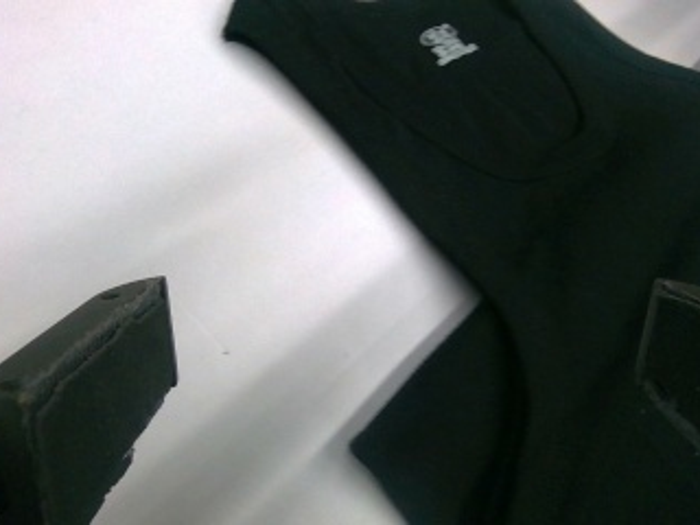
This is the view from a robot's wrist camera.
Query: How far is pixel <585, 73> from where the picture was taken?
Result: Around 27.0 cm.
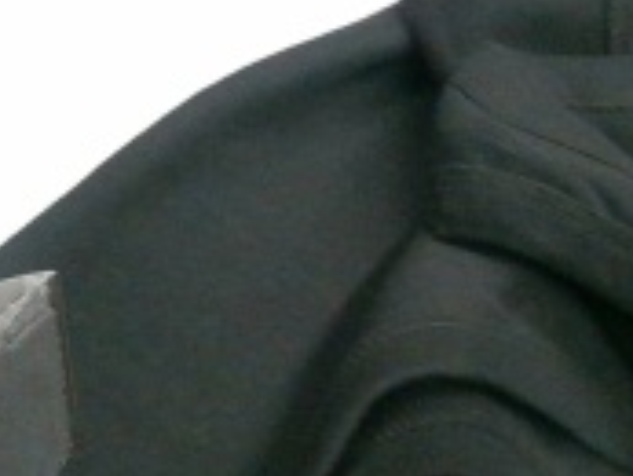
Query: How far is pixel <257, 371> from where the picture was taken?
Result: Around 18.4 cm.
